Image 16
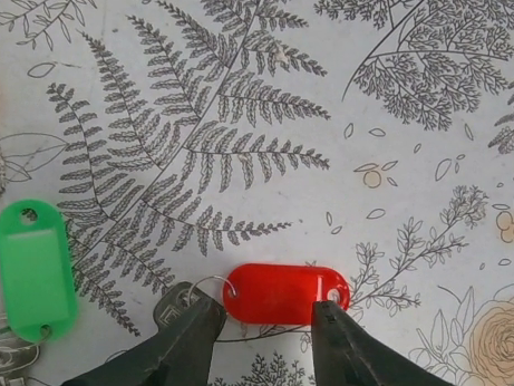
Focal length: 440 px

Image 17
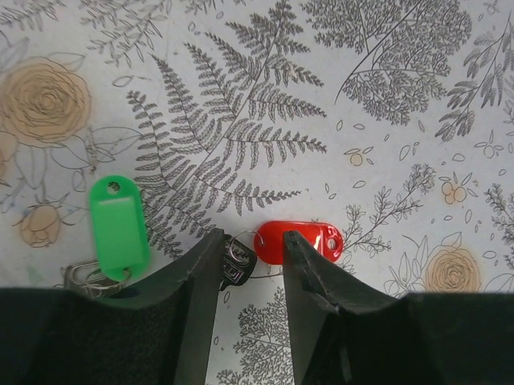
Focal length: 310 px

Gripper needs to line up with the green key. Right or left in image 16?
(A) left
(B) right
(A)
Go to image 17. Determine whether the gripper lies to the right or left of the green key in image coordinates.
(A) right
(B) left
(A)
